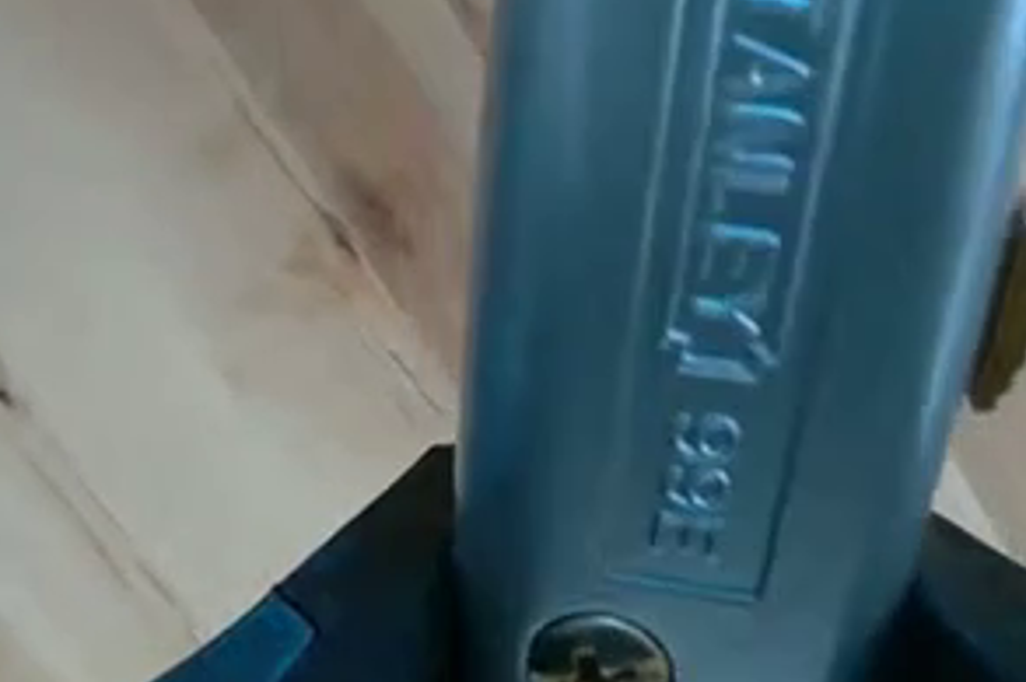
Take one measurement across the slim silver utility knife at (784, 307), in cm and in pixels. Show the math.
Actual span ≈ 2.9 cm
Edge pixels: (482, 252), (975, 342)
Apparent span = sqrt((975 - 482)^2 + (342 - 252)^2) = 501 px
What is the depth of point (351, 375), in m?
0.253
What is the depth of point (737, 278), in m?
0.064
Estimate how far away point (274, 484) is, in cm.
26.3
